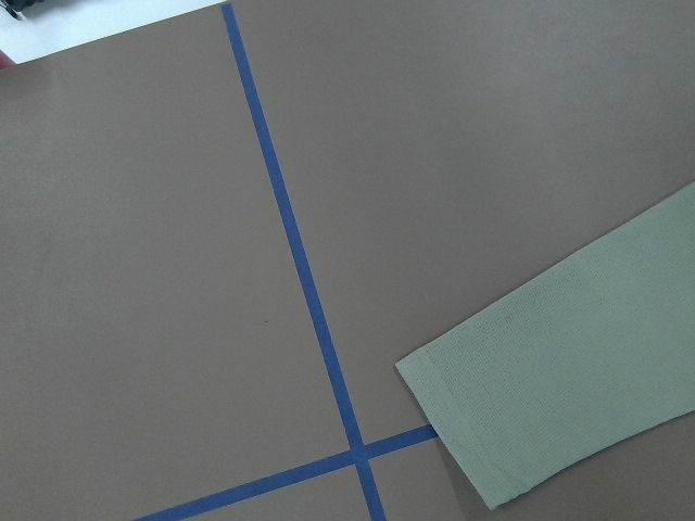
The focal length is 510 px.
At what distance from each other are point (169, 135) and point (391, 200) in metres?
0.194

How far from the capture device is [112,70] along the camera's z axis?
0.441 meters

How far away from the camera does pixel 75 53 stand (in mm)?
446

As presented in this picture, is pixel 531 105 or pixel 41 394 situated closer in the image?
pixel 41 394

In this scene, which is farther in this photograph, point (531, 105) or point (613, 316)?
point (531, 105)

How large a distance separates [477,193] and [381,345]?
5.65 inches

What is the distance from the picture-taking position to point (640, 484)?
353mm

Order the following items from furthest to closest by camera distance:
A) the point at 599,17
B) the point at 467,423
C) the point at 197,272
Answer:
the point at 599,17
the point at 197,272
the point at 467,423

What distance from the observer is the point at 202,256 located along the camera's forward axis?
0.401 meters

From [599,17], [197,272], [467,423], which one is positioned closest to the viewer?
[467,423]

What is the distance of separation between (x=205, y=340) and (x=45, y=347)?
0.125 meters

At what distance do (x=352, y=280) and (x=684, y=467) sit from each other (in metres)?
0.271

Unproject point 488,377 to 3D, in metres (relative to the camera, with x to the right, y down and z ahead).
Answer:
(0.103, 0.084, 0.372)

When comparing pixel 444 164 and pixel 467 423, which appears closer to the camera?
pixel 467 423

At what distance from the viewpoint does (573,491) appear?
35.4 centimetres

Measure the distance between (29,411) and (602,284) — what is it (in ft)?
1.455

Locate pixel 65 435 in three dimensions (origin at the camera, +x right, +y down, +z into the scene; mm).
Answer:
(-210, 128, 374)

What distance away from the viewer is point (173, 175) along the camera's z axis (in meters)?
0.417

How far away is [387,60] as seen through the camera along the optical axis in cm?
43.4

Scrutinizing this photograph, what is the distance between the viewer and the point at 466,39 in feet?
1.428

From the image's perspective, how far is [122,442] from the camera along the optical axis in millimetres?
372

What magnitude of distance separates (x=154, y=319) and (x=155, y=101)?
0.188 metres

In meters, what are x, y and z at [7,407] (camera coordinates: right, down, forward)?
(-0.258, 0.109, 0.380)
